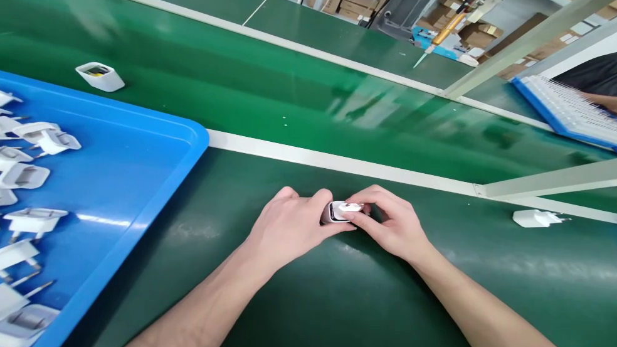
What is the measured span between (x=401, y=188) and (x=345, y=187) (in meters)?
0.120

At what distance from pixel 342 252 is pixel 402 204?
0.411ft

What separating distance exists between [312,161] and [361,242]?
18.1 cm

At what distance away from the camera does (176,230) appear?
0.880 ft

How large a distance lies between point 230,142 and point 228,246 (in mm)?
196

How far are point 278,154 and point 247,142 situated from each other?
0.191 feet

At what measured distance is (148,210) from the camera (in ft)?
0.768

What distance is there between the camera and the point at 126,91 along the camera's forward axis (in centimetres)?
37.8

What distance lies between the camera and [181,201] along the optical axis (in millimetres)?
283

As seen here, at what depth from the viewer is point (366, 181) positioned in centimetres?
38.5

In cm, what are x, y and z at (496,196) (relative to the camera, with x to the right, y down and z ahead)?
(43.0, 6.6, 46.8)

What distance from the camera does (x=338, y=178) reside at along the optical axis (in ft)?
1.198

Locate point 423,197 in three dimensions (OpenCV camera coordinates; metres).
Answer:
(0.227, 0.061, 0.408)

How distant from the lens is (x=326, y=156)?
14.52 inches

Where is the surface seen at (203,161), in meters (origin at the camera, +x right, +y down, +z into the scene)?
(-0.156, -0.025, 0.308)

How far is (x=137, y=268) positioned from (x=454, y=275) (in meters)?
0.367

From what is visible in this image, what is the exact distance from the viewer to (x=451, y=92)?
615 mm

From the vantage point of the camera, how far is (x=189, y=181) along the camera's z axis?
0.296 m
